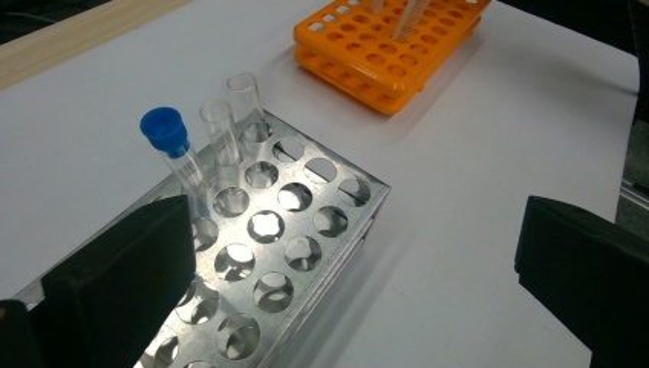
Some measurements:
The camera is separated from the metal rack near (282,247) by 6 inches.
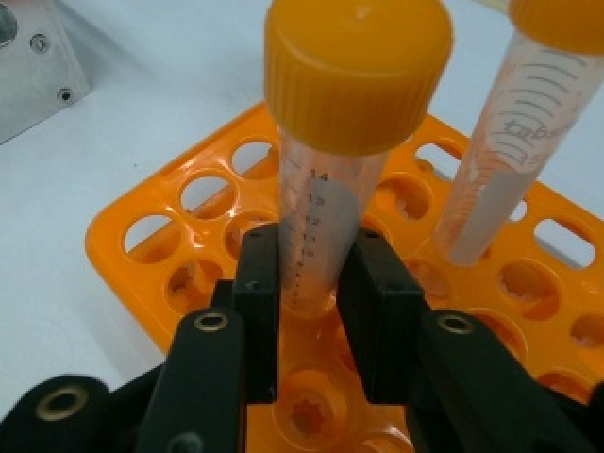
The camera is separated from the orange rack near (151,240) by 5 inches.
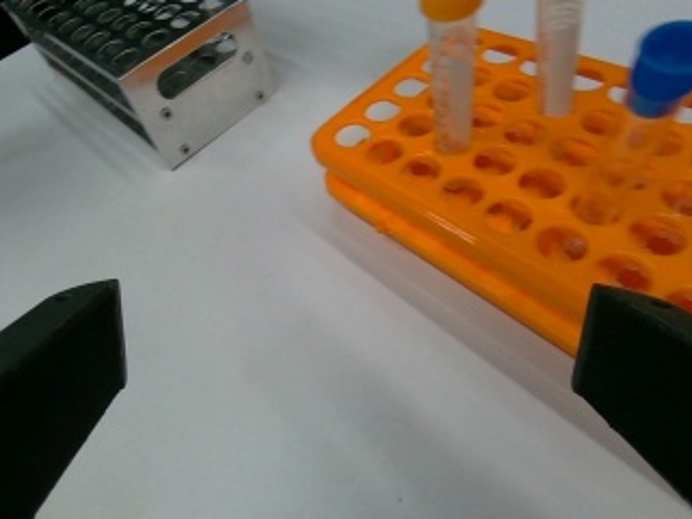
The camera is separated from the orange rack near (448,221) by 8 inches.
